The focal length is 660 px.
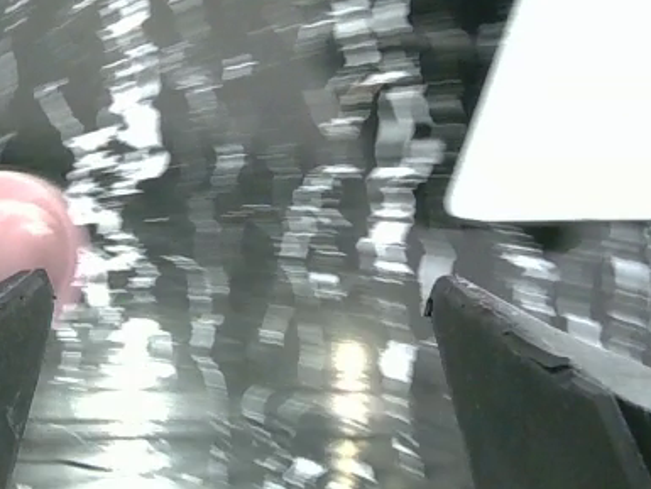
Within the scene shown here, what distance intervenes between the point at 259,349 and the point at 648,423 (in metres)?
0.39

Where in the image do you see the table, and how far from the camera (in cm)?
(268, 467), 45.1 cm

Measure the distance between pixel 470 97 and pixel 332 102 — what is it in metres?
0.12

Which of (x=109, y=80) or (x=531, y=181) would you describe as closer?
(x=109, y=80)

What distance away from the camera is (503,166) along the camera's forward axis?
0.47m

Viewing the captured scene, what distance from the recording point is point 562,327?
1.828 ft

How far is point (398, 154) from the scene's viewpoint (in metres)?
0.50

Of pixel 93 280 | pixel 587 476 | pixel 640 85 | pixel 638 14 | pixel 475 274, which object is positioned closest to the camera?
pixel 587 476

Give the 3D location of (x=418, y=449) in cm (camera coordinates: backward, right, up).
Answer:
(-49.8, 6.6, -14.8)

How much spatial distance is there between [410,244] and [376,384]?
105mm

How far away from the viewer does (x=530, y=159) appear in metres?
0.48

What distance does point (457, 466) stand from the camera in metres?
0.51

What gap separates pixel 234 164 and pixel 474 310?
1.112 ft

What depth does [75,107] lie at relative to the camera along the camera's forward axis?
40.7 cm

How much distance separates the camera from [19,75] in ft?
1.29

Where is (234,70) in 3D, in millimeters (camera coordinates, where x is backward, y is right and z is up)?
(-452, -64, 122)

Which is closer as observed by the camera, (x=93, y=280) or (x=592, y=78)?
(x=93, y=280)

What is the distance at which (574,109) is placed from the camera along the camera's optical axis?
1.523 ft
